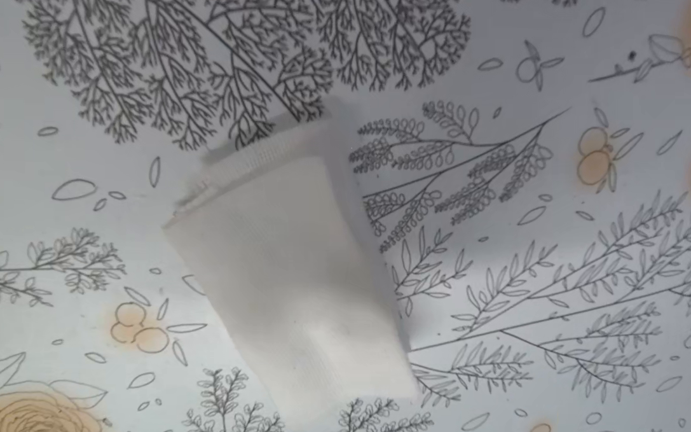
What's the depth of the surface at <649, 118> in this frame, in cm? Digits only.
13.2
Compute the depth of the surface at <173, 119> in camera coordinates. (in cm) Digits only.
11.0
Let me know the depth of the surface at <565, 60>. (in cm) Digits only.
12.2
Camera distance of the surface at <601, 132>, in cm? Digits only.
13.0
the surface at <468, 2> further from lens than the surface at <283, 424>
No.
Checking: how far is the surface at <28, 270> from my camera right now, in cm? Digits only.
11.4
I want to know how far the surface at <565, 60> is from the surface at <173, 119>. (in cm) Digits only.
10.5
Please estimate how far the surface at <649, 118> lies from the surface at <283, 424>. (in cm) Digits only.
14.6
